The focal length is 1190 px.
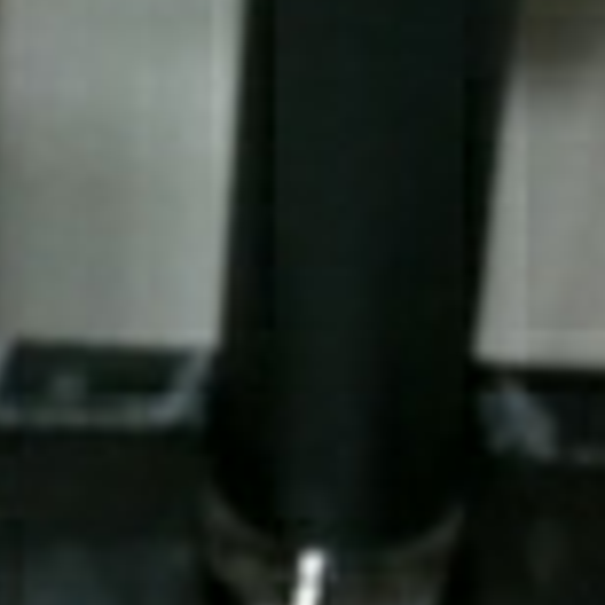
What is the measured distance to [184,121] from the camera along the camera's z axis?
0.08m

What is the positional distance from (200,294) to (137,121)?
1.4cm

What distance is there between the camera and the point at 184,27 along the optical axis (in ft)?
0.26

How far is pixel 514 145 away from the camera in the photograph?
8.3cm

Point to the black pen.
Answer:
[365,161]

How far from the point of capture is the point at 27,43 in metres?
0.08

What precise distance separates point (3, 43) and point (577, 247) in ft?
0.14

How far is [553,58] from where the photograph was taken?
8.0 cm

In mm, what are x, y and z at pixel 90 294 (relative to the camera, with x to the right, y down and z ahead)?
(-16, -1, 89)

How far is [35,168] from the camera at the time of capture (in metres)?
0.08

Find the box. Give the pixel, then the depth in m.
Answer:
(90, 121), 0.082 m

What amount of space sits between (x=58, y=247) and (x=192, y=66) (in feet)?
0.06

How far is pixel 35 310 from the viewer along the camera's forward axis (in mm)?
90

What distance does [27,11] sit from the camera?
0.08m

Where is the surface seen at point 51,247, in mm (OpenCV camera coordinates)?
(-18, -4, 87)
